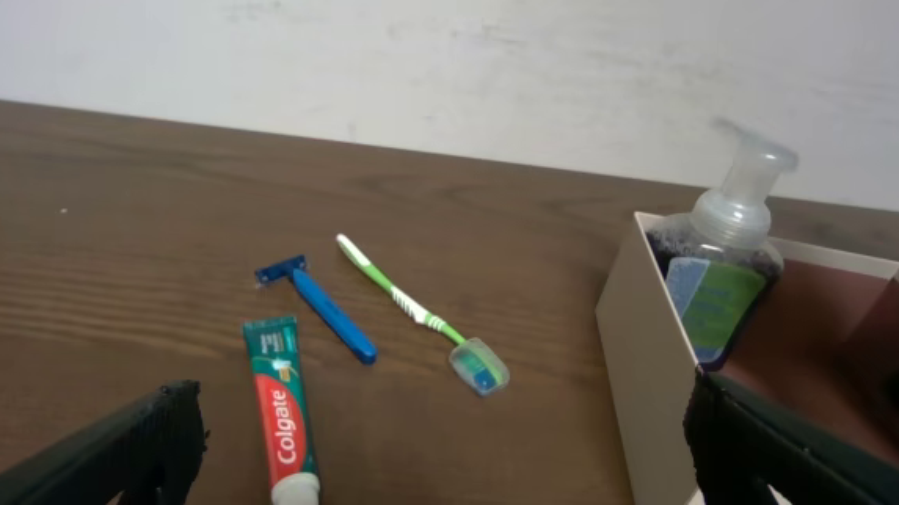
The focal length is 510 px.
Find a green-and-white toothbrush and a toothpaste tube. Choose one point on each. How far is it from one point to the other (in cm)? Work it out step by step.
Green-and-white toothbrush: at (479, 364), depth ≈ 31.8 cm
Toothpaste tube: at (269, 334), depth ≈ 31.9 cm
Difference across the image ≈ 13.3 cm
Depth difference = 31.9 - 31.8 = 0.1 cm
Distance = sqrt(difference across the image^2 + depth difference^2) = sqrt(13.3^2 + 0.1^2) = 13.3 cm
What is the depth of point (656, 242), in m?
0.328
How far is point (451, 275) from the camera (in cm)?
41.9
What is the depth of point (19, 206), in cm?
41.0
